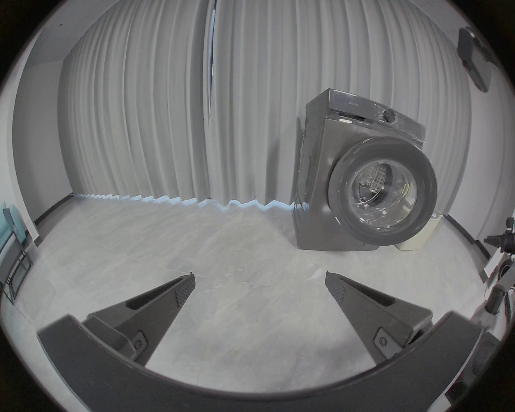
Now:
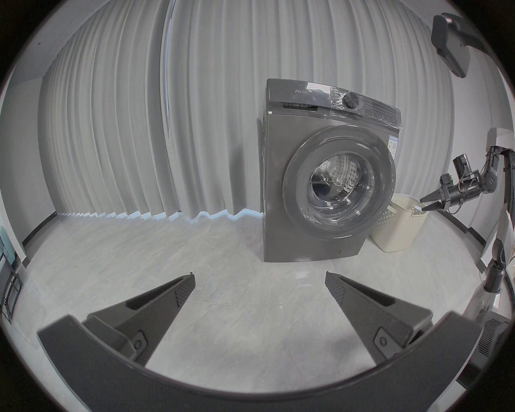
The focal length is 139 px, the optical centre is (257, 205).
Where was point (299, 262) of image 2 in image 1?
[328, 251]
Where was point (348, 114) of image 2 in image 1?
[386, 127]
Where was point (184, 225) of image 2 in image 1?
[216, 211]
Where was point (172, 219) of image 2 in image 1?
[202, 205]
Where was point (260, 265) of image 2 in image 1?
[294, 252]
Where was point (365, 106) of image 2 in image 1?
[399, 121]
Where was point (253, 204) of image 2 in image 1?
[283, 196]
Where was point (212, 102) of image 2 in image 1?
[255, 97]
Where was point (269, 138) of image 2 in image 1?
[325, 138]
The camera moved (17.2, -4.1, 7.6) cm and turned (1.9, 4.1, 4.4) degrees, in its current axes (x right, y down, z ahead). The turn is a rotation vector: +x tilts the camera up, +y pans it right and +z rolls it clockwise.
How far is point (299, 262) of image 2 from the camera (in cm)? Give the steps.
In image 1: (328, 251)
Lens distortion: too large to triangulate
Depth by eye ≈ 74.0 cm
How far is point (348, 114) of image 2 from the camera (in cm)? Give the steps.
In image 1: (386, 127)
Lens distortion: too large to triangulate
Depth by eye ≈ 37.8 cm
